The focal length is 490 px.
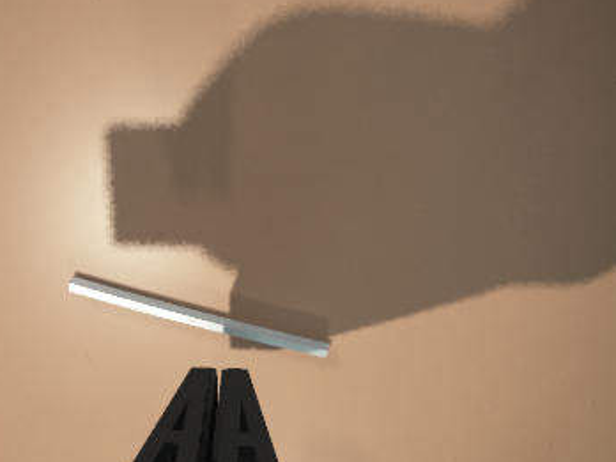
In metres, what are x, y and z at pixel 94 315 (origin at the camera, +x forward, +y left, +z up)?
(0.126, 0.059, -0.023)

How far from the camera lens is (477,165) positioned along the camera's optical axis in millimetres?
120

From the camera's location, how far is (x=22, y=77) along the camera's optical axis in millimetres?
102

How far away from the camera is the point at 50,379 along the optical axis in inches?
5.22

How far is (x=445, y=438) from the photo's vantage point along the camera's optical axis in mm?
152

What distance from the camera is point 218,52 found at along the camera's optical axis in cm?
10.5

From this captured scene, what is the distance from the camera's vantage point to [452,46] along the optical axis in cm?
10.9

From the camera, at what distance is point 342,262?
4.96 inches

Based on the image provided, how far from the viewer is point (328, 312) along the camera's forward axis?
13.1 cm

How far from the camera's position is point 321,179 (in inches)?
4.64

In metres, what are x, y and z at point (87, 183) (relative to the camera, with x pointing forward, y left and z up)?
(0.113, 0.054, 0.012)
